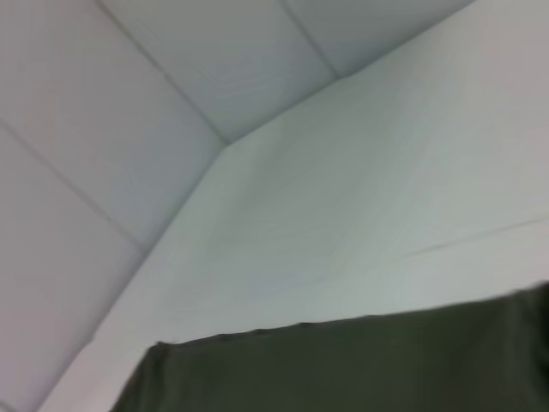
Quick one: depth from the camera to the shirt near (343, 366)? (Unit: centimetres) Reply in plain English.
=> As far as I can tell, the shirt near (343, 366) is 43.0 cm from the camera.
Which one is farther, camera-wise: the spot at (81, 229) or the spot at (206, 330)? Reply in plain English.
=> Measured from the camera, the farther of the spot at (81, 229) and the spot at (206, 330) is the spot at (81, 229).
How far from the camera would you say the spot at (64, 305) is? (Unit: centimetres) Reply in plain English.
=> The depth at the spot at (64, 305) is 95.9 cm.
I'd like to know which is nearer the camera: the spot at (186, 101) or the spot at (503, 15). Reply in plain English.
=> Between the spot at (186, 101) and the spot at (503, 15), the one that comes first in depth is the spot at (503, 15).
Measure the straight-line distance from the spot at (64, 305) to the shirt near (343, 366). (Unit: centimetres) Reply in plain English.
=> Between the spot at (64, 305) and the shirt near (343, 366), the distance is 69.3 cm.
